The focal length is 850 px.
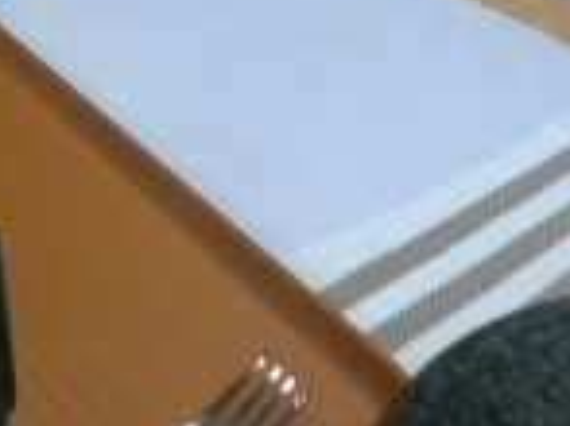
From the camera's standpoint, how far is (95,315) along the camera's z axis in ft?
0.865

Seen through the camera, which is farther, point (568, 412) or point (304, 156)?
point (304, 156)

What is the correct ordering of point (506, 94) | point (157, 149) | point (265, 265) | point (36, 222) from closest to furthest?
point (265, 265) → point (36, 222) → point (157, 149) → point (506, 94)

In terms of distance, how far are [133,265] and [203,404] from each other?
2.49 inches

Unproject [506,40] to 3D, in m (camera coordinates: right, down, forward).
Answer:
(0.113, -0.088, 0.433)

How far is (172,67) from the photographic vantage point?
0.391 meters

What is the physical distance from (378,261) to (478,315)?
0.130 feet

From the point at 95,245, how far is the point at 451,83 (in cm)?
19.4

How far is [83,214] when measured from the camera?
30.1 centimetres

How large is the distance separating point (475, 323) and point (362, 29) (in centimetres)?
20.7

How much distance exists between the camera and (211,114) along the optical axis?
36.2cm

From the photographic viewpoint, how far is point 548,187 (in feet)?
1.099

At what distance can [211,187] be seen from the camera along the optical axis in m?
0.322

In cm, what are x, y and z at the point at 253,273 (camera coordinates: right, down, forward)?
(-1.0, 2.0, 27.8)

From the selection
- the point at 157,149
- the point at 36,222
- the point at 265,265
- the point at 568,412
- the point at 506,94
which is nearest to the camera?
the point at 568,412

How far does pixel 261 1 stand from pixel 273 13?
0.048 ft

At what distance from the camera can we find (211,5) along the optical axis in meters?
0.444

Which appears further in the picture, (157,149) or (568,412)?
(157,149)

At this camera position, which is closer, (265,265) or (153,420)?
(153,420)

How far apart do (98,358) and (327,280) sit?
81 millimetres

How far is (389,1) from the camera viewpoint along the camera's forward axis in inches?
18.11

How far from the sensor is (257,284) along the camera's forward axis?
0.275m

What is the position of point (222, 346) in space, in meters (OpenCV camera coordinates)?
(-0.019, 0.041, 0.256)
